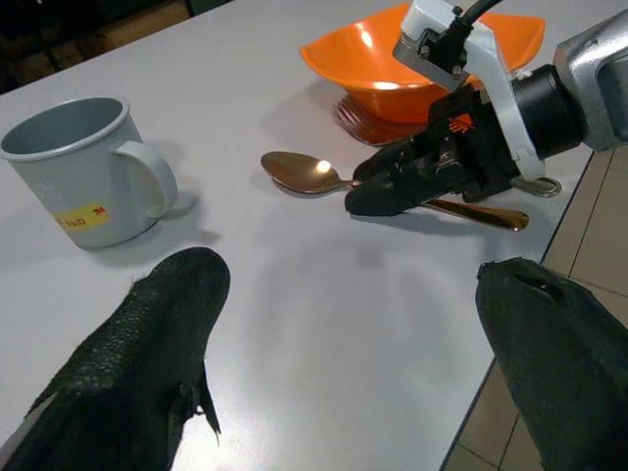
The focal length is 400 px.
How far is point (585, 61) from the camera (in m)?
0.170
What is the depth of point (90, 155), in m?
0.216
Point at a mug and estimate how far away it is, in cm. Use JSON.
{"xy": [74, 168], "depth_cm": 21.5}
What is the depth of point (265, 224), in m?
0.274
